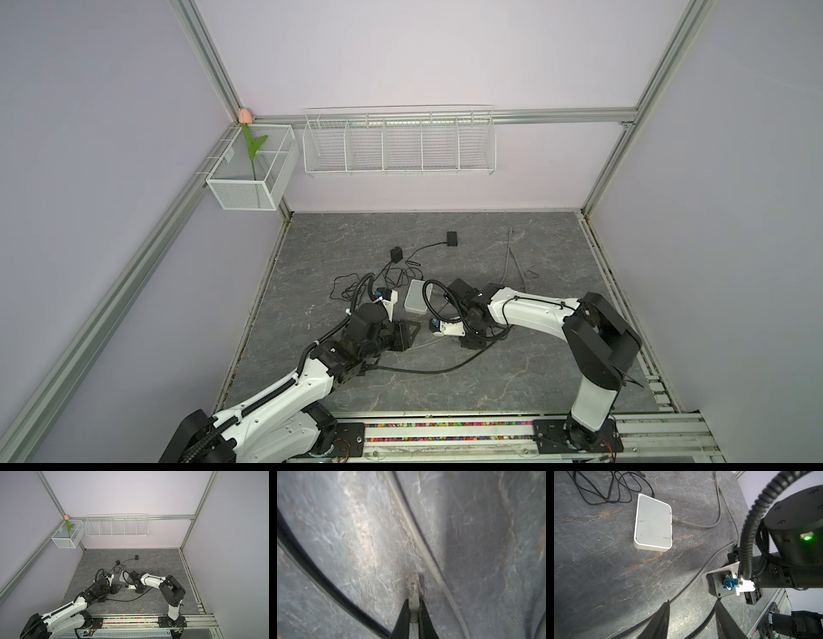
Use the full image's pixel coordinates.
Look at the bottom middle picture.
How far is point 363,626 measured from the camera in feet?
0.35

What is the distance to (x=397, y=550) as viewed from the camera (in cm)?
7.7

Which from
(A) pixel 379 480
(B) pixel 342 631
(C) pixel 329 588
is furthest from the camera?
(B) pixel 342 631

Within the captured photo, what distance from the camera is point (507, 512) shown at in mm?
68

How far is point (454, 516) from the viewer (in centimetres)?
6.8

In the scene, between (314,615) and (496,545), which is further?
(314,615)

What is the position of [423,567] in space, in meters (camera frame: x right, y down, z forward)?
(0.010, 0.010, 0.083)

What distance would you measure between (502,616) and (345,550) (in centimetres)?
17.3

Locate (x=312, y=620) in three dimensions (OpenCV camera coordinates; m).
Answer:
(-0.103, 0.063, 0.102)

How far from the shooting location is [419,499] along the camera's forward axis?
2.51 inches

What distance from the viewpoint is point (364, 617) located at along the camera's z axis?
100mm

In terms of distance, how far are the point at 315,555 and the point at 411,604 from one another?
86mm

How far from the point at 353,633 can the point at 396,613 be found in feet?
0.18

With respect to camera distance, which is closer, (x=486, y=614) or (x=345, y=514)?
(x=345, y=514)

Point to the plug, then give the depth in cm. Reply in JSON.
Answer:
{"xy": [413, 586], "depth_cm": 8.2}

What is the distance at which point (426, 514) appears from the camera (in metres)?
0.07

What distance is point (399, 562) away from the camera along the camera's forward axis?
0.264ft

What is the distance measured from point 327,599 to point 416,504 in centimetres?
11.4
